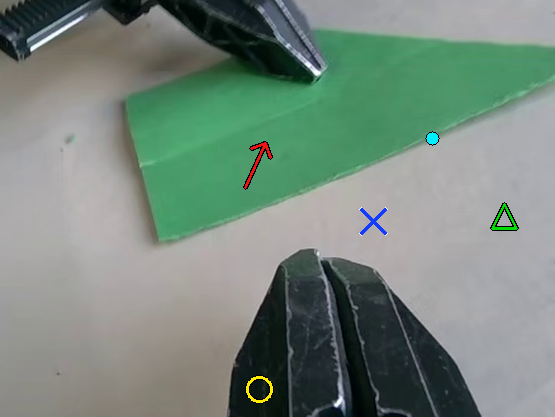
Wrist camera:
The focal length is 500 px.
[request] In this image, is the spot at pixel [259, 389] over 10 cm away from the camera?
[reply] no
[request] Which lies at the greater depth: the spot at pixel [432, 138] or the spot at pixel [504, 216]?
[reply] the spot at pixel [432, 138]
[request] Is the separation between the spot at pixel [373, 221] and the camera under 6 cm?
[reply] no
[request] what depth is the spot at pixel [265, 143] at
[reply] 16.4 cm
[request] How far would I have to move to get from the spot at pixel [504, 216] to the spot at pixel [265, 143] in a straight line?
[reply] 7.7 cm
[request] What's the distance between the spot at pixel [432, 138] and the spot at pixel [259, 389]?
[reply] 10.6 cm
